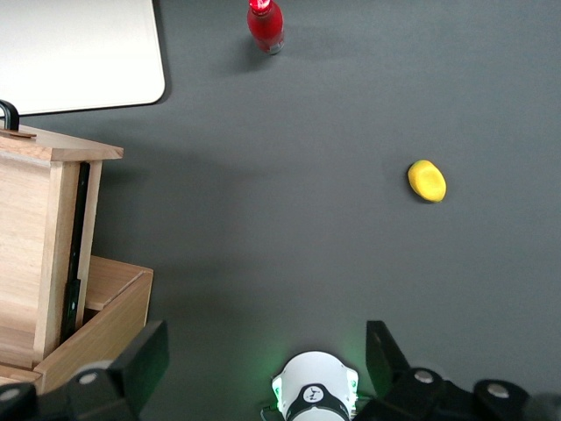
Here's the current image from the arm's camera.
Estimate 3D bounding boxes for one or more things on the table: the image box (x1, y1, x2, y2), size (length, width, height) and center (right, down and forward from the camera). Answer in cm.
yellow oval object: [408, 160, 446, 203]; [7.8, 5.1, 5.3]; [26.8, -5.4, 62.3] cm

